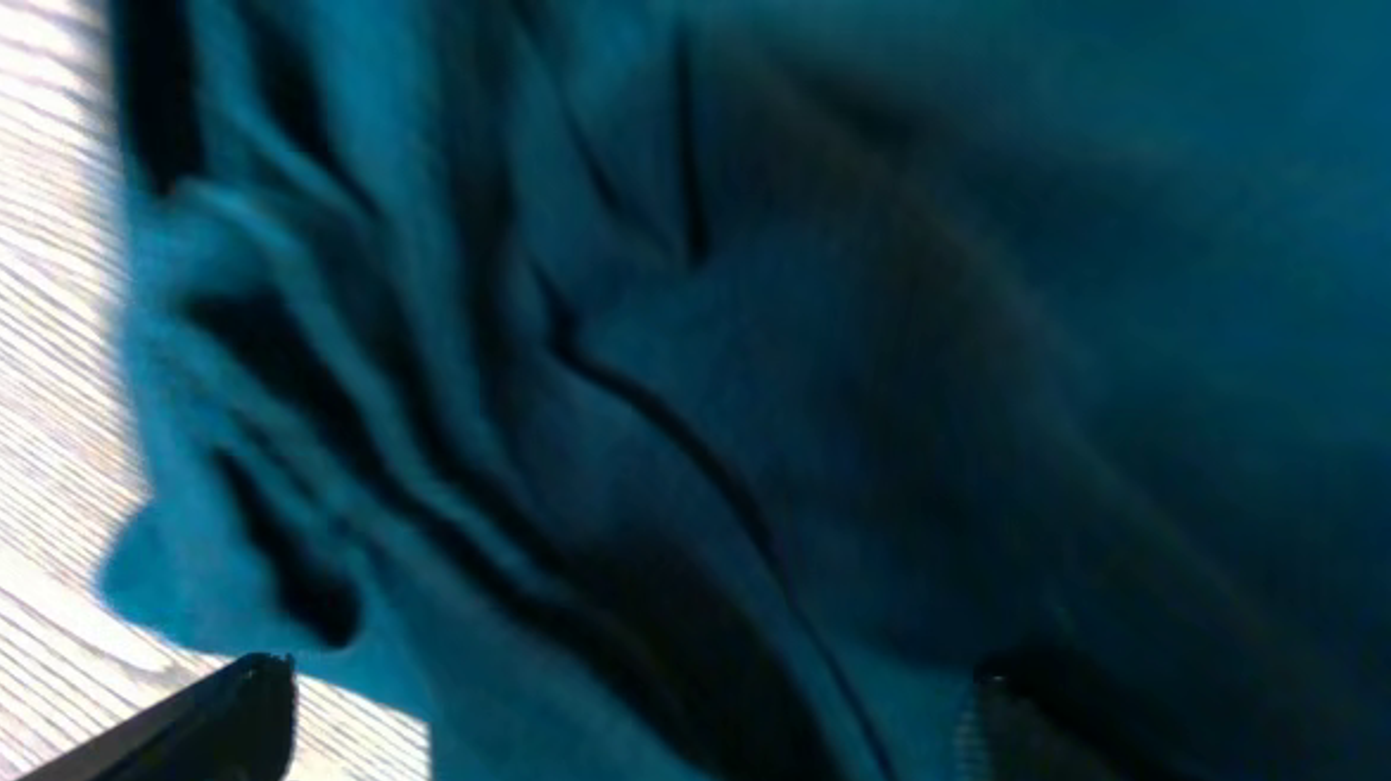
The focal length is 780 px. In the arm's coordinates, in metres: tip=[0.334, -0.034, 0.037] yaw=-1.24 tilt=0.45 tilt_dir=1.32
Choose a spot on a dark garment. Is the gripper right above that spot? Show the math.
Dark garment: at (760, 357)
Where the gripper would land: (718, 582)
Error right in the picture ≈ 0.006 m
Error up in the picture ≈ 0.038 m
Picture right, in the arm's axes = (cos(yaw), sin(yaw)) = (cos(-1.24), sin(-1.24)) = (0.325, -0.946)
Picture up, in the arm's axes = (-sin(yaw), cos(yaw)) = (0.946, 0.325)
Move = error right × picture right + error up × picture up = 0.006 × (0.325, -0.946) + 0.038 × (0.946, 0.325) = (0.038, 0.007) m
New position = tip + move = (0.334, -0.034) + (0.038, 0.007) = (0.372, -0.027) m
Distance to move = √(0.038² + 0.007²) = 0.039 m
Lined up (within 0.02 m)? 0.039 ≥ 0.02, so no
